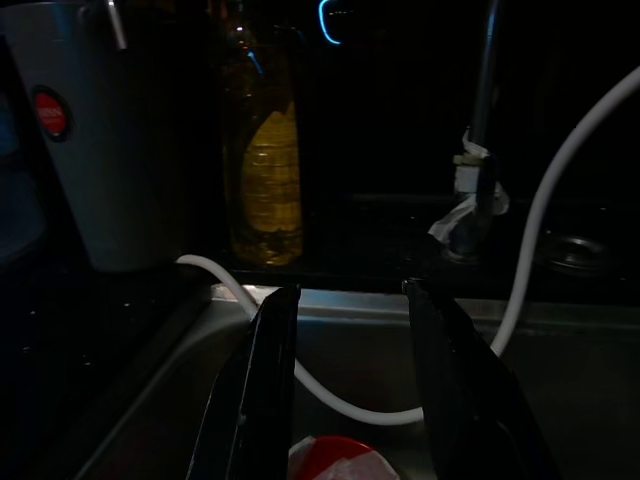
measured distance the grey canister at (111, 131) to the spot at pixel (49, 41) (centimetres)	8
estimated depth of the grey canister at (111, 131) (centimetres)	36
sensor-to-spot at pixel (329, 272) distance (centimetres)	40
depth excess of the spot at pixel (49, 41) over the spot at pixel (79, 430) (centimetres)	7
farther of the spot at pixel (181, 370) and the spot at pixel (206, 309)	spot at pixel (206, 309)
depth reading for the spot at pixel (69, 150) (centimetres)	36
